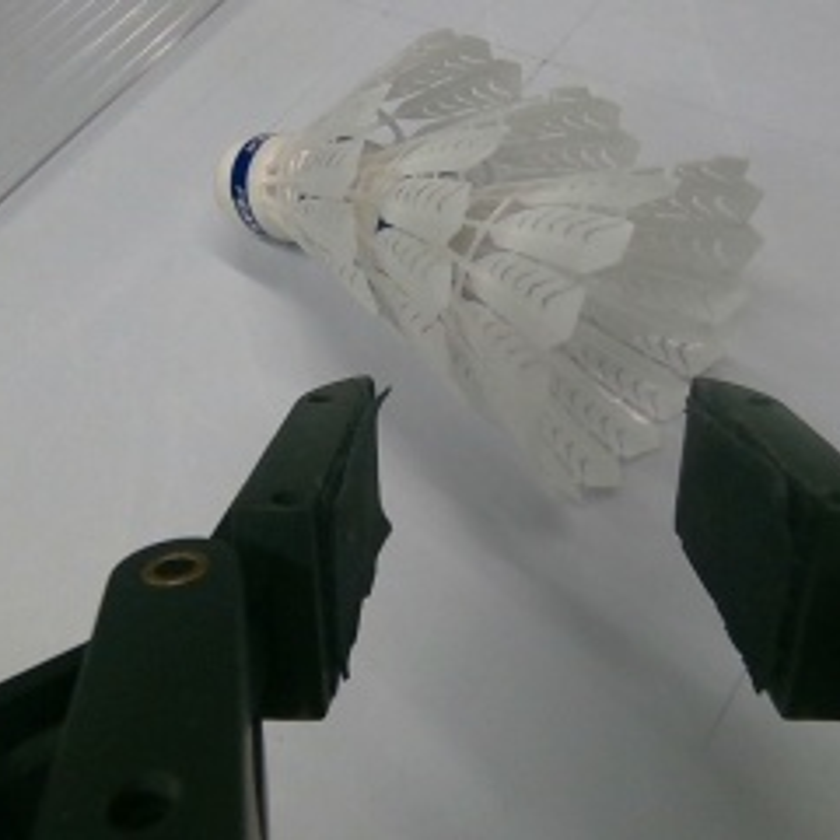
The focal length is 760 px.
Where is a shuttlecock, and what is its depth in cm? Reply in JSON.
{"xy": [502, 229], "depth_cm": 12.7}
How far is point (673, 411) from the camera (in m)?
0.160
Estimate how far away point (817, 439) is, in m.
0.084
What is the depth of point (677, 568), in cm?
14.5
